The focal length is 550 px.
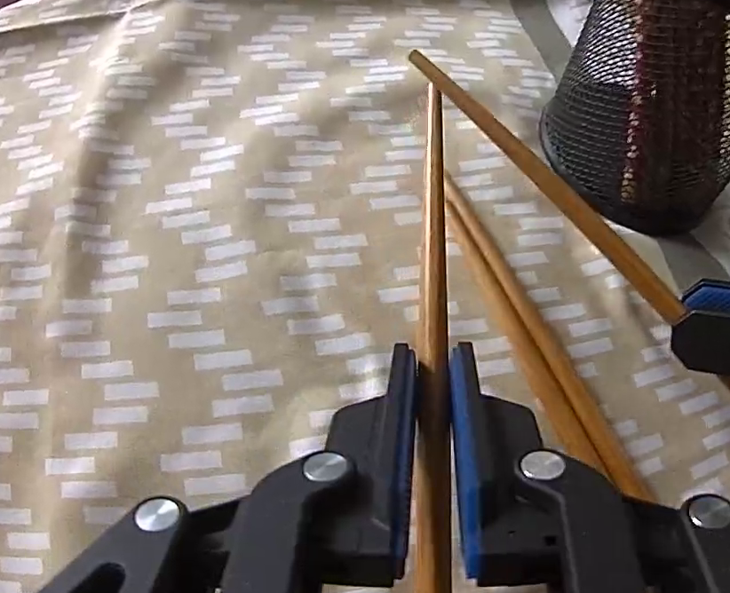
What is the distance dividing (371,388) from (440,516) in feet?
0.156

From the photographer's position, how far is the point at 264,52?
21.3 cm

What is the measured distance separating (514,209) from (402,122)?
0.055 m

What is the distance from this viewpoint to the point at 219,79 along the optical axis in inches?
8.00

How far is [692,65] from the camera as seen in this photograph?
124 millimetres

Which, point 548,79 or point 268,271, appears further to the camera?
point 548,79

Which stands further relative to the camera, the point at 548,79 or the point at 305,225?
the point at 548,79

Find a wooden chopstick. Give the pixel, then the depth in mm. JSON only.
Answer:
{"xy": [433, 227], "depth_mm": 148}

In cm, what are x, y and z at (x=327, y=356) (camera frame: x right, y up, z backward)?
(-1.1, -1.7, -15.1)

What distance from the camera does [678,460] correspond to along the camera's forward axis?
5.52 inches

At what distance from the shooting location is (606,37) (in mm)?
146

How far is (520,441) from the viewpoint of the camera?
0.091 metres

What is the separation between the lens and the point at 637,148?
158 millimetres

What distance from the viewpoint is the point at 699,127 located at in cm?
14.0

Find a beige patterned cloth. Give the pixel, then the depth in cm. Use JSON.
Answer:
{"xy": [156, 227], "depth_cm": 16.6}

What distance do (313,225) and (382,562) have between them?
11.8cm

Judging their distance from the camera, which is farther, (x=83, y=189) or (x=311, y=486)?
(x=83, y=189)

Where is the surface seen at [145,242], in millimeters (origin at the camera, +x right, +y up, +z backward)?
(-70, 15, -163)

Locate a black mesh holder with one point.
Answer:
(680, 75)
